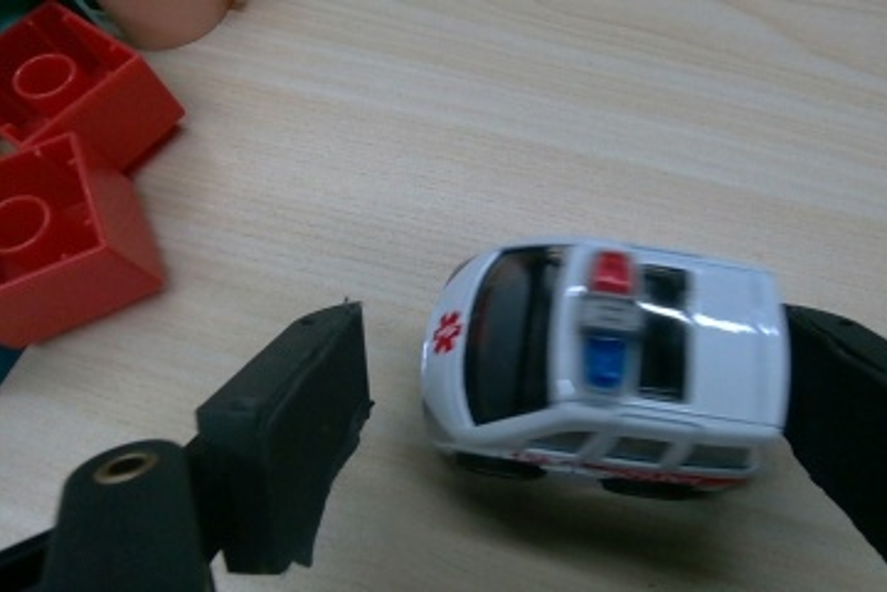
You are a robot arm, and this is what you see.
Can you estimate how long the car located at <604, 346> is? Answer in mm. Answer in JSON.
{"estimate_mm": 58}

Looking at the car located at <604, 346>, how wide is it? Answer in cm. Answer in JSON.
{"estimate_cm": 4.0}

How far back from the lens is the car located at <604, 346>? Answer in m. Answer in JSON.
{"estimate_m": 0.076}

